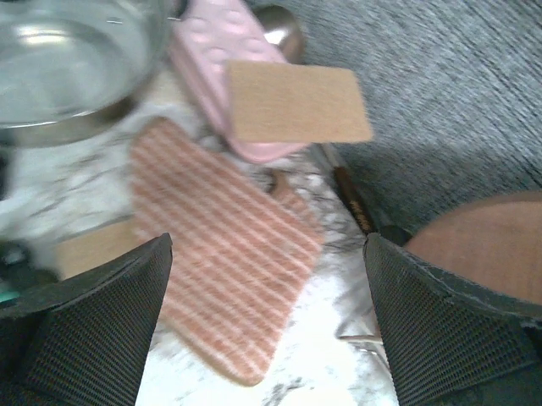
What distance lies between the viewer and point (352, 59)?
398mm

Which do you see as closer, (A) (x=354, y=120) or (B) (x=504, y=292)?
(B) (x=504, y=292)

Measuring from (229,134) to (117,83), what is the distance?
0.540 ft

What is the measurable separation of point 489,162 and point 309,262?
201mm

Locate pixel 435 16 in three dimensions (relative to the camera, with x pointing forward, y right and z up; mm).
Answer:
(301, 149, 173)

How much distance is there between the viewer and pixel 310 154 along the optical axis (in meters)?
0.423

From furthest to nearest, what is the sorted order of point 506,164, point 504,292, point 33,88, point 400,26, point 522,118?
point 33,88, point 400,26, point 506,164, point 522,118, point 504,292

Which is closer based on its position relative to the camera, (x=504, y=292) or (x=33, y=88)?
(x=504, y=292)

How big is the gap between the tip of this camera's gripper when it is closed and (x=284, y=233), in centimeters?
18.5

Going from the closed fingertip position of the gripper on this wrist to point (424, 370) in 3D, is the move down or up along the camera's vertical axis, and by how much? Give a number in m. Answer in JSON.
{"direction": "down", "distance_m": 0.028}

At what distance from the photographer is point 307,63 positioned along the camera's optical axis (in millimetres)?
459

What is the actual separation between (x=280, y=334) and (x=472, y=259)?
0.564 ft

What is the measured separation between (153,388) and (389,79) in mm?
388

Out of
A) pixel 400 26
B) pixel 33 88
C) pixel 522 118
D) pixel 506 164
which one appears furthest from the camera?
pixel 33 88

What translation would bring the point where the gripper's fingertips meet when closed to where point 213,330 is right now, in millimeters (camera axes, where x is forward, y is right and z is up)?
(130, -44, -88)

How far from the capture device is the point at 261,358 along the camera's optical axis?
0.951ft

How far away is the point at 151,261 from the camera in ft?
0.401

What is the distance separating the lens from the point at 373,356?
338mm

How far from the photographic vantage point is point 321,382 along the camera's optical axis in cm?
31.6

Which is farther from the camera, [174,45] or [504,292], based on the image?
[174,45]

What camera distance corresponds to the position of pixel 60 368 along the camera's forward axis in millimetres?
70

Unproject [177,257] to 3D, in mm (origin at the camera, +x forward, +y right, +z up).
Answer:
(304, -87, -48)

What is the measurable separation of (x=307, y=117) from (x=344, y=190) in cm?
10.8

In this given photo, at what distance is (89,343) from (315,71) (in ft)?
1.174

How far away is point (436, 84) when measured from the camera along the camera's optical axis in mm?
329

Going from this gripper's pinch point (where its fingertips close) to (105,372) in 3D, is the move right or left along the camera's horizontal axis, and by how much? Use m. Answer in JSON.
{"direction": "left", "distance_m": 0.040}

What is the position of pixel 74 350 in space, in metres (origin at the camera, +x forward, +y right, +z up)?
(0.075, -0.045, -0.033)
